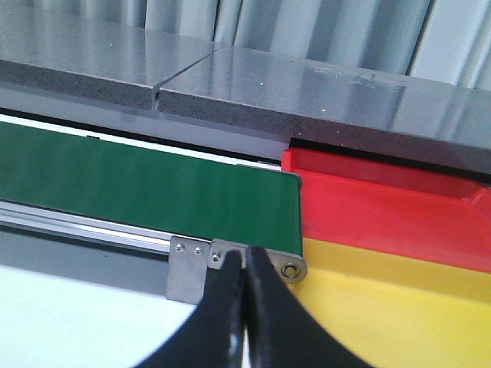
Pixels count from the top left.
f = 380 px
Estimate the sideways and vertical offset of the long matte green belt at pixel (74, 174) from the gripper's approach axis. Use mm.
Shift 169 millimetres to the left and 58 millimetres down.
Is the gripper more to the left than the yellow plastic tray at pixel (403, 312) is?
Yes.
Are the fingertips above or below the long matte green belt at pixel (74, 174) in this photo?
The fingertips appear below the long matte green belt at pixel (74, 174) in the photo.
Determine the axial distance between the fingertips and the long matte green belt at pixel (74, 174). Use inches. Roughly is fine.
Around 10 inches to go.
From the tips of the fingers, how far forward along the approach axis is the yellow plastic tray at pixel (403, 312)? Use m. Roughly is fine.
Close to 0.20 metres.
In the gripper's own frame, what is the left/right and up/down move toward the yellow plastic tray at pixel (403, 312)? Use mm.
The alignment correction needed for the yellow plastic tray at pixel (403, 312) in the end effector's frame is 148 millimetres to the right and 179 millimetres down.
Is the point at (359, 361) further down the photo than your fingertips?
Yes.
